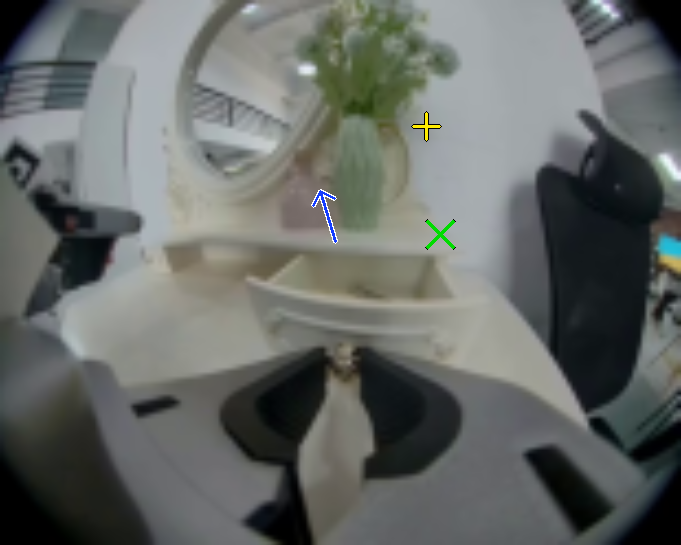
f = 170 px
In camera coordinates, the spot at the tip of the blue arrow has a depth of 22 cm.
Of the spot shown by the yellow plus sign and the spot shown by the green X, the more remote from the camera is the spot shown by the yellow plus sign.
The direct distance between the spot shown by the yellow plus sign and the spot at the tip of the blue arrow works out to 22 cm.
